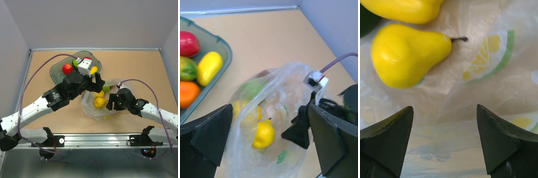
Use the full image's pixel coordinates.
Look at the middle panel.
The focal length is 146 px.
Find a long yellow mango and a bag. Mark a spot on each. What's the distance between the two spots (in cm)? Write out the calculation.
Long yellow mango: pixel (209, 67), depth ~ 43.0 cm
Bag: pixel (278, 93), depth ~ 53.9 cm
Difference in the image plane ~ 22.3 cm
Depth difference = 53.9 - 43.0 = 10.9 cm
Total distance = sqrt(difference in the image plane**2 + depth difference**2) = sqrt(22.3**2 + 10.9**2) = 24.8 cm
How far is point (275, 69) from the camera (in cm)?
58.5
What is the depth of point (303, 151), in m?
0.43
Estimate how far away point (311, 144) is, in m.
0.49
